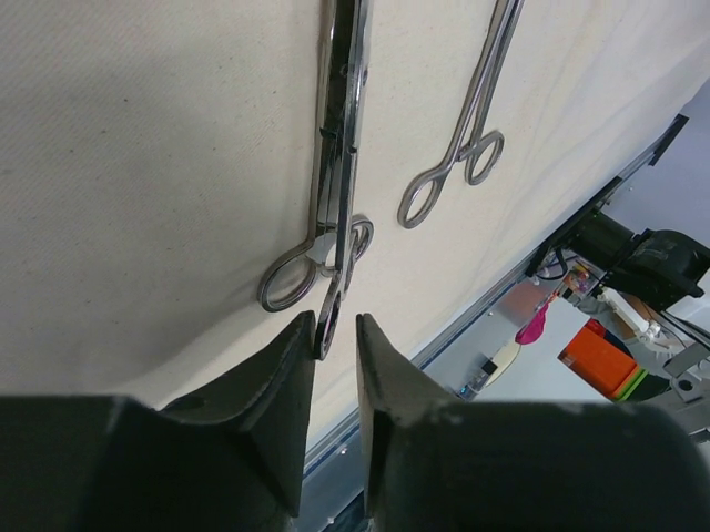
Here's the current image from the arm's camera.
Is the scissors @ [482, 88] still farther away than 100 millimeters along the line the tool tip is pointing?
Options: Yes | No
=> No
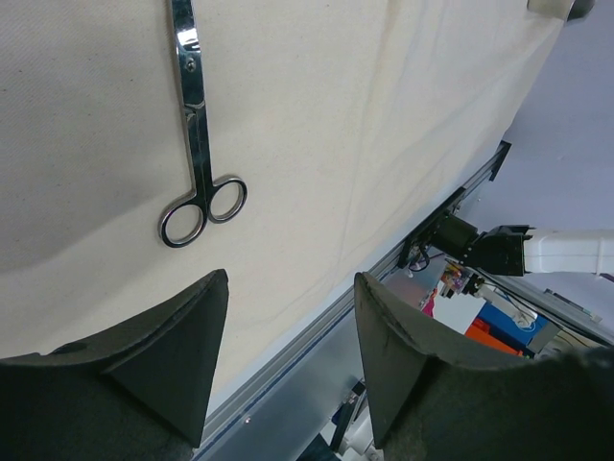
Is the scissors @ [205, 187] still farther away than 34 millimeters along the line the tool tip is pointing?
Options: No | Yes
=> Yes
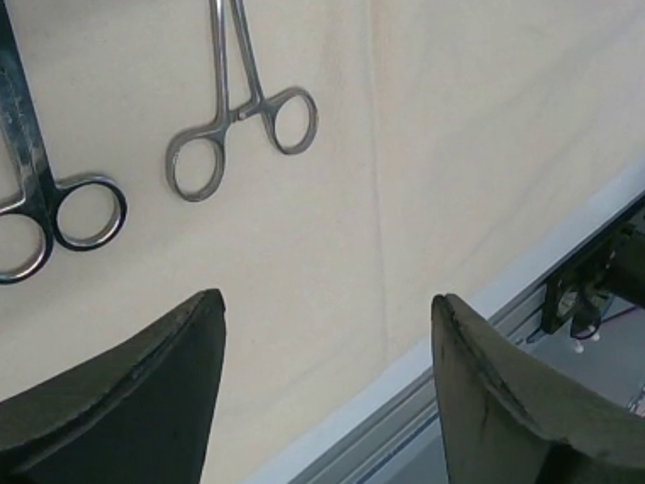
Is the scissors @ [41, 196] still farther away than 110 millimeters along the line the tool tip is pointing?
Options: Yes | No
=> No
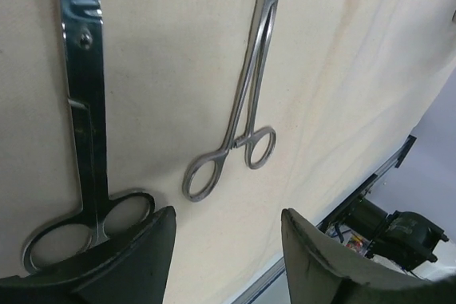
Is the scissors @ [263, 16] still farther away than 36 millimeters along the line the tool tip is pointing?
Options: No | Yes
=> Yes
